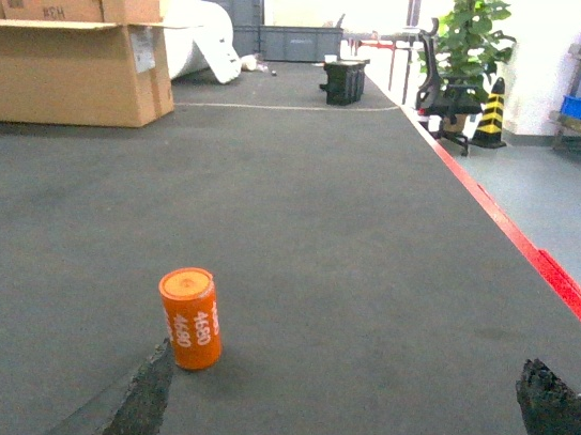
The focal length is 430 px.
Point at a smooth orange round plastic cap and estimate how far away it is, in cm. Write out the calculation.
Location: (186, 283)
Edges: (162, 284), (209, 284)
Size in the image = 209 - 162 = 47 px
Physical size ≈ 3.9 cm
Distance from the camera = focal length · physical size / size in the image = 430 · 3.9 / 47 = 35.7 cm
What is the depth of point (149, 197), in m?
0.738
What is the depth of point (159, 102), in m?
1.268
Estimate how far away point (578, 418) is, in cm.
8.1
